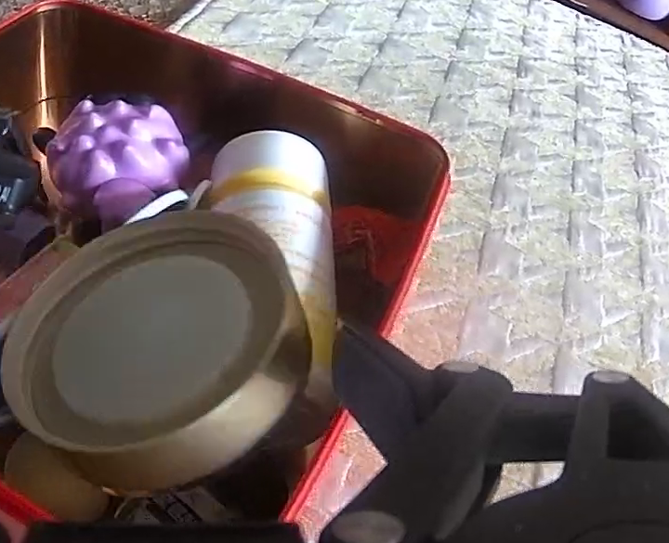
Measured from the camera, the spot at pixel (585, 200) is 0.353m away.
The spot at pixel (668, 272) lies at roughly 0.332m from the camera.
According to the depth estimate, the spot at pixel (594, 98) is 0.431m from the camera.
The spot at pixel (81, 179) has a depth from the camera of 0.222m.
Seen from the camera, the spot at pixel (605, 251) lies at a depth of 0.330m.
